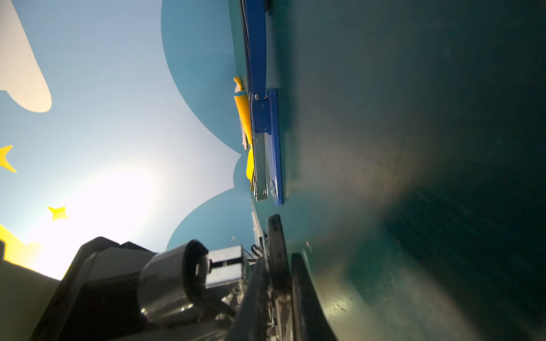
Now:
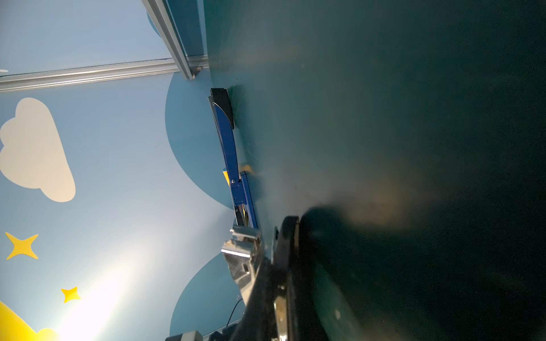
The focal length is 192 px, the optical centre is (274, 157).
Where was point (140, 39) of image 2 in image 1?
out of view
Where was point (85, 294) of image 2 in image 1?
[73, 216]
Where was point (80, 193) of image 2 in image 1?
[57, 105]
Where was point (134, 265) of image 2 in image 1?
[126, 195]
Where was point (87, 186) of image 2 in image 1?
[66, 99]
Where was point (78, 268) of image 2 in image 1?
[63, 189]
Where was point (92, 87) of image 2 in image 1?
out of view
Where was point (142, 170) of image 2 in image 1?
[133, 89]
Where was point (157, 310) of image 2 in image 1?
[150, 241]
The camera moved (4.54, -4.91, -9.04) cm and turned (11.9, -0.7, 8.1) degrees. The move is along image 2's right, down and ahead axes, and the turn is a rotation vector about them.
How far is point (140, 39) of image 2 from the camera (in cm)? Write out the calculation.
Same point in image 1: out of view, so can't triangulate
Estimated depth ≈ 52.8 cm
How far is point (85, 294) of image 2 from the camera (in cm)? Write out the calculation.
Same point in image 1: (73, 216)
Lens distortion: small, but non-square pixels can throw off triangulation
Estimated depth ≈ 66.9 cm
